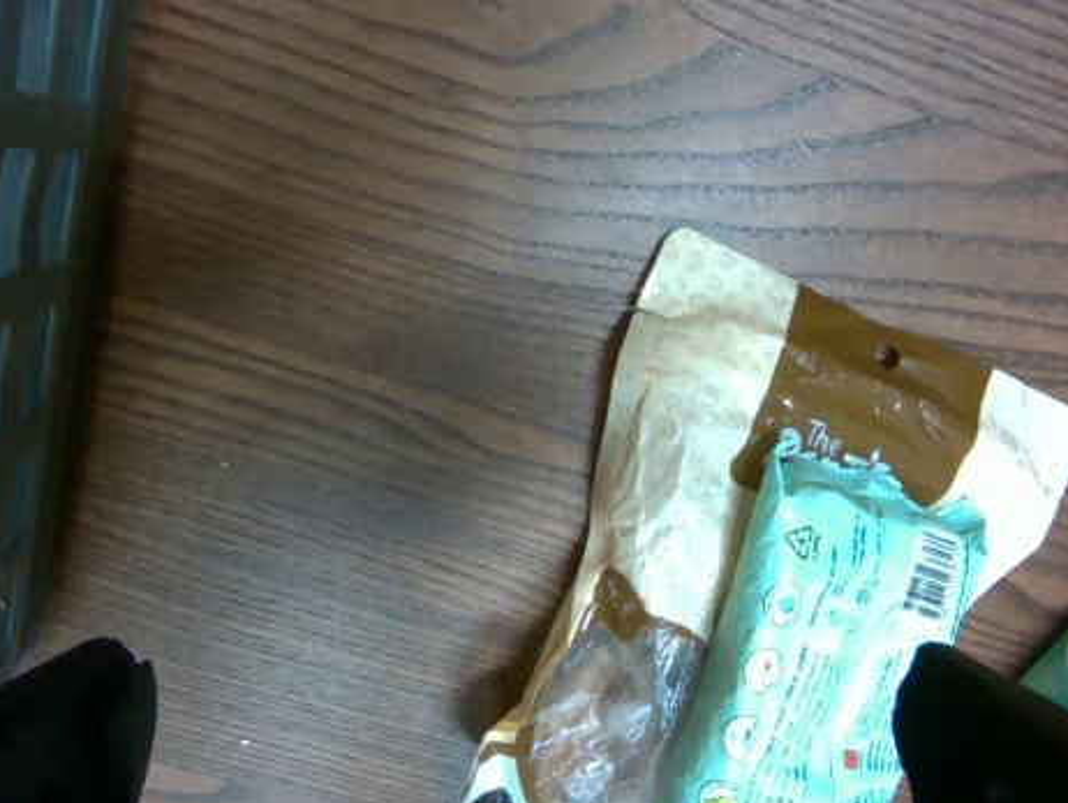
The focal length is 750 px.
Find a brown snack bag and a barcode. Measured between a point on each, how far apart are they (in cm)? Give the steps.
Brown snack bag: pixel (752, 362), depth ≈ 21.6 cm
Barcode: pixel (937, 568), depth ≈ 21.5 cm
Difference in the image plane ≈ 8.0 cm
Depth difference = 21.6 - 21.5 = 0.1 cm
Total distance = sqrt(difference in the image plane^2 + depth difference^2) = sqrt(8.0^2 + 0.1^2) = 8.0 cm
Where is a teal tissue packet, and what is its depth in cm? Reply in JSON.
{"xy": [858, 568], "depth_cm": 20.7}
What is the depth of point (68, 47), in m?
0.15
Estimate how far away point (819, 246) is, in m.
0.22
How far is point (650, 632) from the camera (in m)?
0.22
